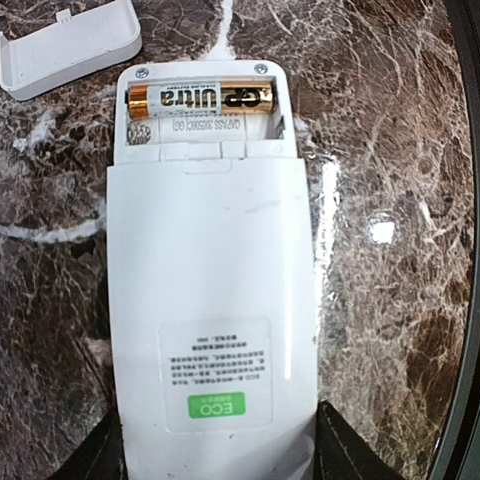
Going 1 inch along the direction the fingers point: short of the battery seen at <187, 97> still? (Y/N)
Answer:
Y
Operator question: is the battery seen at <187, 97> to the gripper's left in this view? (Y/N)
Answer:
Y
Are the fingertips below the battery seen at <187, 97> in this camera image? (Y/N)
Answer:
Y
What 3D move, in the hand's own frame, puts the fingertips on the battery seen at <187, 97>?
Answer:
1.0 cm to the left / 8.7 cm up / 4.2 cm forward
